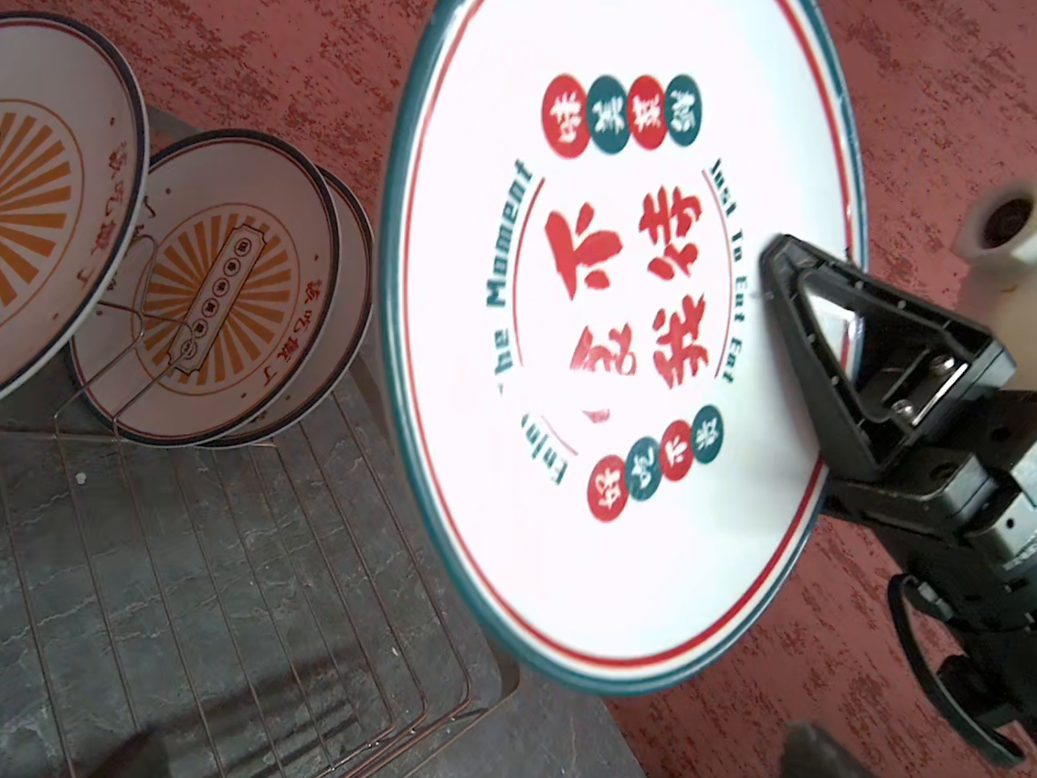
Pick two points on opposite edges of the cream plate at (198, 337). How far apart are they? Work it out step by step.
Real span ~ 17.4 cm
Edge pixels: (150, 443), (283, 142)
Span in the image = sqrt((283 - 150)**2 + (443 - 142)**2) = 329 px
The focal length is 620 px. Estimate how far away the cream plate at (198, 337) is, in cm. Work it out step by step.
Distance = focal length * real span / span in the image = 620 * 17.4 / 329 = 32.8 cm
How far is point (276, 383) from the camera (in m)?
0.324
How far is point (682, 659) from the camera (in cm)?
18.0
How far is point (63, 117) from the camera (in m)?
0.257
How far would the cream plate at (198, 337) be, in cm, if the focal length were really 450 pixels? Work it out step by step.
Distance = focal length * real span / span in the image = 450 * 17.4 / 329 = 23.8 cm
